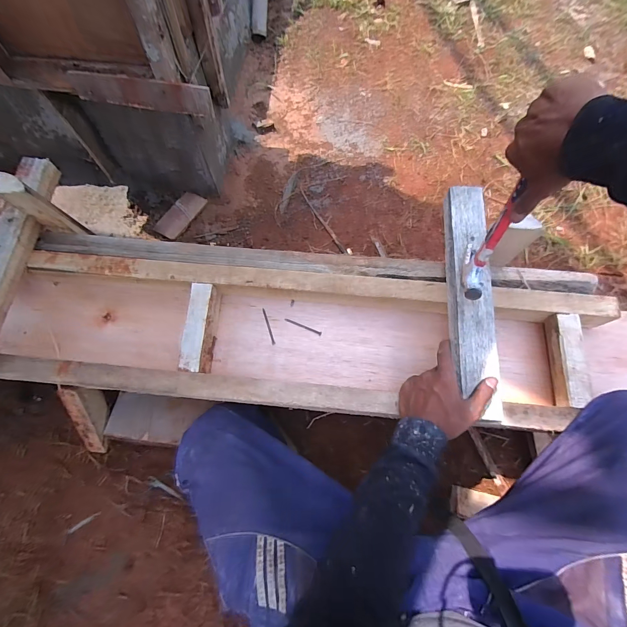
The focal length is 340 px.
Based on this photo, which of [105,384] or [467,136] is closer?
[105,384]

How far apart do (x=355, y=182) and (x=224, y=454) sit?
0.90 metres

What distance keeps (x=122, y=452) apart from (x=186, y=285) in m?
0.40

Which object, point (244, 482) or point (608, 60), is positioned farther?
point (608, 60)

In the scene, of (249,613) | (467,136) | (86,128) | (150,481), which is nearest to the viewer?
(249,613)

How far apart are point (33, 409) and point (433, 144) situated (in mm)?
1398

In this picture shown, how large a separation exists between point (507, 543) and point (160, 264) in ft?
2.22

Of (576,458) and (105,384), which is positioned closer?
(576,458)

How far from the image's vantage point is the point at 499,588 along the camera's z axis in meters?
0.38

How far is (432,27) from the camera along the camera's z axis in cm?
147.7

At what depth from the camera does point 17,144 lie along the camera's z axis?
101.3 centimetres

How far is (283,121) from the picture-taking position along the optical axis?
1262mm

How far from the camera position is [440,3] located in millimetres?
1538

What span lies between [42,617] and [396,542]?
654 millimetres

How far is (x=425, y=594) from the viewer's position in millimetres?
395

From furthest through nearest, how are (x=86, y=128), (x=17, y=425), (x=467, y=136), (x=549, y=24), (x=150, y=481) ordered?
(x=549, y=24) > (x=467, y=136) > (x=86, y=128) > (x=17, y=425) > (x=150, y=481)

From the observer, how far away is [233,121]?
3.965 ft

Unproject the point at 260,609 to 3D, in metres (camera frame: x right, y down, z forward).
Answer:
(-0.064, 0.358, 0.405)

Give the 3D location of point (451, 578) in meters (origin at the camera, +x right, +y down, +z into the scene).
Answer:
(0.168, 0.322, 0.407)

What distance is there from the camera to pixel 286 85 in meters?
1.34

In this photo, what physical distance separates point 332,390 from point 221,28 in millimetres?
1326

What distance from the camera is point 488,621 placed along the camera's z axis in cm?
37.6

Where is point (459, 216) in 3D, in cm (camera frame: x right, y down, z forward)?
(25.1, -16.6, 57.5)
